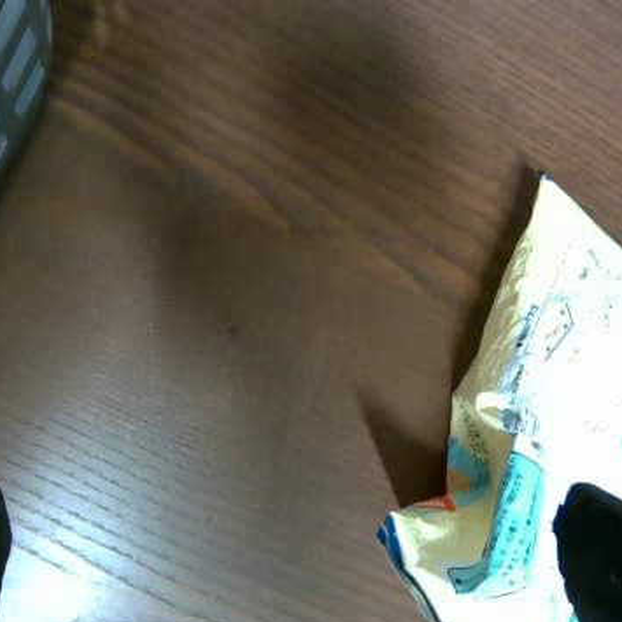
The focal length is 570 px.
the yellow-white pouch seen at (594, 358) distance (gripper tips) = 21 cm
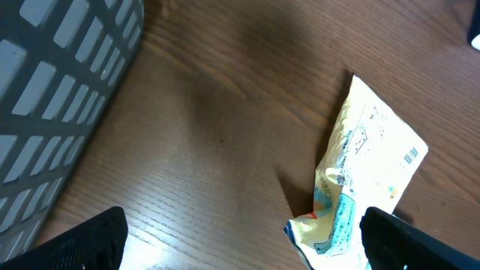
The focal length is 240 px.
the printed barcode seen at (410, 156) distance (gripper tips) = 25 cm
